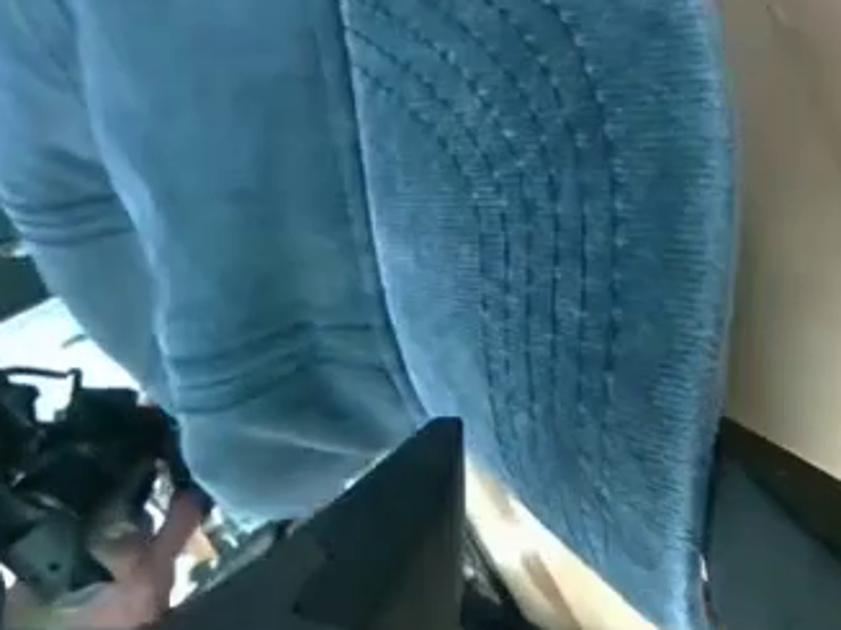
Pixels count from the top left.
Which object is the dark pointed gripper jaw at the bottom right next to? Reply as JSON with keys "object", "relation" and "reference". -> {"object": "dark gripper jaw", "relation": "next to", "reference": "blue cap"}
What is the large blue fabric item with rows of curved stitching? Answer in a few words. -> A blue baseball cap
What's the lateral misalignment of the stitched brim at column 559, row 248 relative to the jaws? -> Left by 0.2 inches.
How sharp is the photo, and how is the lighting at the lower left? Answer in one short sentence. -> The photo is somewhat soft and blurry, with overexposed bright patches at the lower left.
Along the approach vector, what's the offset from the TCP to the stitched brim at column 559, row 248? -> 0.5 inches.
